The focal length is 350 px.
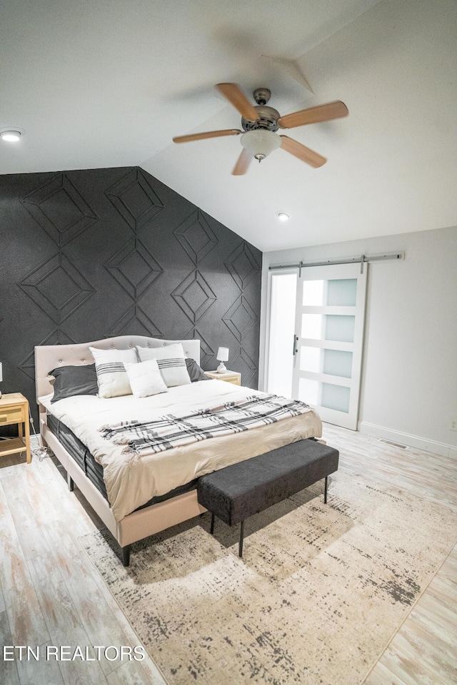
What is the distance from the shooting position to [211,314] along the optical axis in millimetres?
4992

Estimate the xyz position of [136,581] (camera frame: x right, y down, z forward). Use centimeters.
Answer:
(-49, 128, 187)

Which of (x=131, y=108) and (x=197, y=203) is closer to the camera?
(x=131, y=108)

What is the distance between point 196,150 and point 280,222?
147cm

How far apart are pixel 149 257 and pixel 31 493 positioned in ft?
9.06

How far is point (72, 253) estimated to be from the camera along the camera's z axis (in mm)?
3689

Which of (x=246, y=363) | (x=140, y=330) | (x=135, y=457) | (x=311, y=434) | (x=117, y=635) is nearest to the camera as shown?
(x=117, y=635)

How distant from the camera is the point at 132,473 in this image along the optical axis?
1.95 metres

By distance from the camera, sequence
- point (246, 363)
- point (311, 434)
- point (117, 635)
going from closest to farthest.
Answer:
point (117, 635)
point (311, 434)
point (246, 363)

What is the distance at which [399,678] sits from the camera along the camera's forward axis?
1421 mm

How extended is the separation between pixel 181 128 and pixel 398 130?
171 cm

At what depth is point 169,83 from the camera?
2221mm

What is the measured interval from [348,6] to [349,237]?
269 centimetres

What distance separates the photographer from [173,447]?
219 cm

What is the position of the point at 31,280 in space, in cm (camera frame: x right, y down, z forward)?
(-193, -61, 345)

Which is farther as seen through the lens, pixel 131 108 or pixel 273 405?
pixel 273 405

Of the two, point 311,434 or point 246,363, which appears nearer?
point 311,434

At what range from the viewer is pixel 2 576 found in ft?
6.16

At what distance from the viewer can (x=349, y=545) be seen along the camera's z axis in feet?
7.29

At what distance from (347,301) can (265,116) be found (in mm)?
2745

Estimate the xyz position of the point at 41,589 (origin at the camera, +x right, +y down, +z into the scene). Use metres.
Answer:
(-0.96, 1.26, 1.80)

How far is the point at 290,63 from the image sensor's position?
225 centimetres

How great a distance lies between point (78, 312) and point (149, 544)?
8.28 ft
